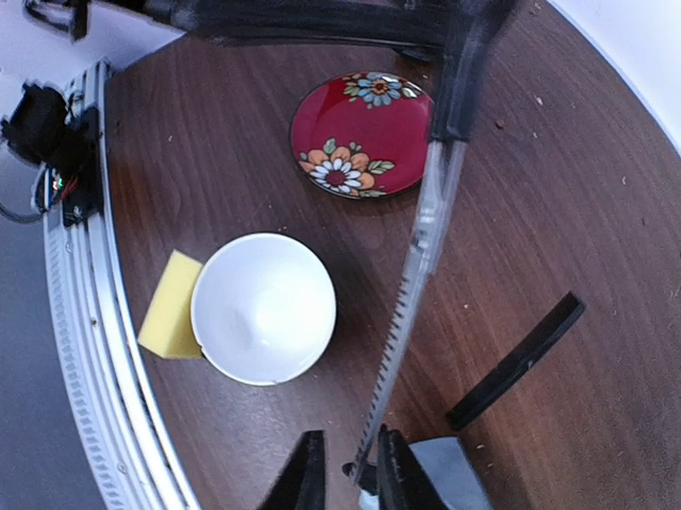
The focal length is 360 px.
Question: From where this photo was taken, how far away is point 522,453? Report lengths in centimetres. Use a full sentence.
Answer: In this image, the depth of point 522,453 is roughly 26.8 cm.

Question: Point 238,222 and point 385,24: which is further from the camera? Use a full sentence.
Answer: Between point 238,222 and point 385,24, the more distant from the lens is point 238,222.

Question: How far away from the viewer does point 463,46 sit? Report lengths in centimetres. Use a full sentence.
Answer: Point 463,46 sits 7.1 cm from the camera.

